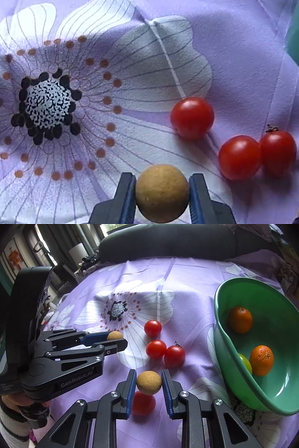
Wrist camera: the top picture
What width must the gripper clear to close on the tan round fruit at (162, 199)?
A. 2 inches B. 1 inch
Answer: B.
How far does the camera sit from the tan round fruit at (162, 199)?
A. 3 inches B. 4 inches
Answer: B.
